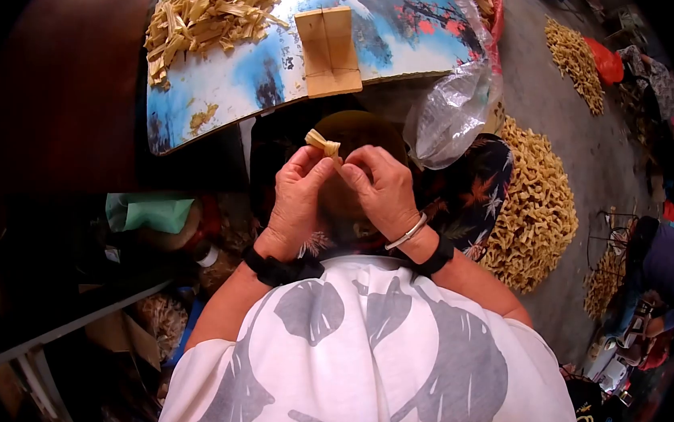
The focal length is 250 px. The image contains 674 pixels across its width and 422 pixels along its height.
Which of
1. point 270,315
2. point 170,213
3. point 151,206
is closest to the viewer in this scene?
point 270,315

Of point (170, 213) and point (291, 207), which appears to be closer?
point (291, 207)

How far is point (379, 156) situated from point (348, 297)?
17.2 centimetres

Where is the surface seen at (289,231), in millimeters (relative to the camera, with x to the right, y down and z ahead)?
(-57, 24, 291)

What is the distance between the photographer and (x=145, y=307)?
1.623ft

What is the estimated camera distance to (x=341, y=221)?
52.8 centimetres

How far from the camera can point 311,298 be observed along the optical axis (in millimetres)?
255

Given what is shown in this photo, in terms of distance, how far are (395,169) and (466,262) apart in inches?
6.05

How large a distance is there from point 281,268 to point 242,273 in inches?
2.00

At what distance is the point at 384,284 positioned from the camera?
0.276m

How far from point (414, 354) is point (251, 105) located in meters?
0.357

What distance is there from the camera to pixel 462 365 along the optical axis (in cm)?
14.4

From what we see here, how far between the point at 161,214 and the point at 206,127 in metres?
0.388

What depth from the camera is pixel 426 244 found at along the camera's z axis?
290 mm

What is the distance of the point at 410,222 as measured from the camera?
0.961 ft

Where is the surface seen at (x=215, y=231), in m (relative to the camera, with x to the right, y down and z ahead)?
(-0.424, 0.069, 0.787)

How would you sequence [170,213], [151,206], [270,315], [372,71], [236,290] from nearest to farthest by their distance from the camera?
[270,315]
[236,290]
[372,71]
[151,206]
[170,213]

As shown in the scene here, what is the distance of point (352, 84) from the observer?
301mm

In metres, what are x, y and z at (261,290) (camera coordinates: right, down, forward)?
(-0.093, 0.097, 0.283)

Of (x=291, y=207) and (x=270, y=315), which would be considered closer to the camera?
(x=270, y=315)

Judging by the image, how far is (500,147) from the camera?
0.395m

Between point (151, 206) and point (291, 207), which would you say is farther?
point (151, 206)

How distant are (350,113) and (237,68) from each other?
1.152 feet
